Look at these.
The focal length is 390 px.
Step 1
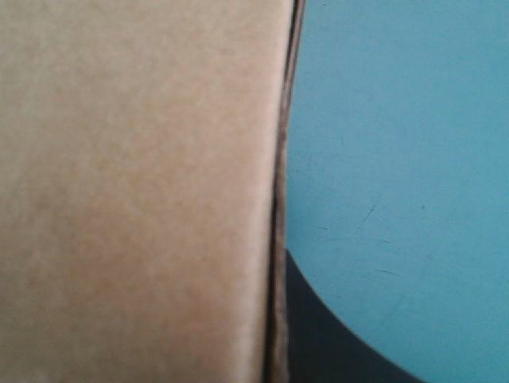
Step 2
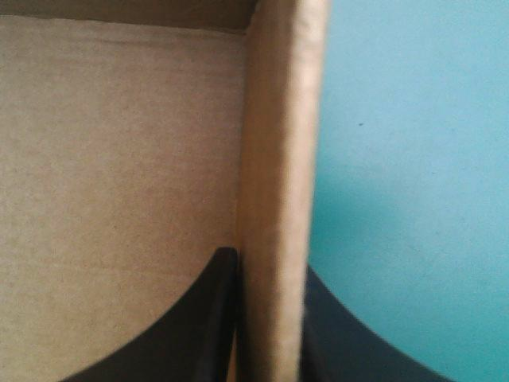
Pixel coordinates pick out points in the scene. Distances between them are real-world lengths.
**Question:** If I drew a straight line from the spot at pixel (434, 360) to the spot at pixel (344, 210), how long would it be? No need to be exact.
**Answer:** ~72 mm.

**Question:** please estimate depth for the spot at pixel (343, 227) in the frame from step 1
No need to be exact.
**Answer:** ~291 mm.

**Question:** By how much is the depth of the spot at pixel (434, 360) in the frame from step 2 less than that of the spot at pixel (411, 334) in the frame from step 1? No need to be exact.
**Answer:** 130 mm.

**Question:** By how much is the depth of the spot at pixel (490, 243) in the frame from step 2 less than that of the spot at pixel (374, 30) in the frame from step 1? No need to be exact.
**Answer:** 146 mm.

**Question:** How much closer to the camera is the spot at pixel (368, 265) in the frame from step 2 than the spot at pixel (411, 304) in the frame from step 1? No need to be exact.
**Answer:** 136 mm.

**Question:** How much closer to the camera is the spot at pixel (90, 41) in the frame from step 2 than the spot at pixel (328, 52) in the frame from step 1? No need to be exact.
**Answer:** 163 mm.

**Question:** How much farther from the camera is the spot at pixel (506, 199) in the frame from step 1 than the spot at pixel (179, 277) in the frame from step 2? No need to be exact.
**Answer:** 145 mm.

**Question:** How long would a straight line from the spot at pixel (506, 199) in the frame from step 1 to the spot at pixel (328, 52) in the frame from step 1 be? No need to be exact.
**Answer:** ~168 mm.

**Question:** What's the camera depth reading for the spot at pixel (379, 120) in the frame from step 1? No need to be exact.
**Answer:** ~293 mm.

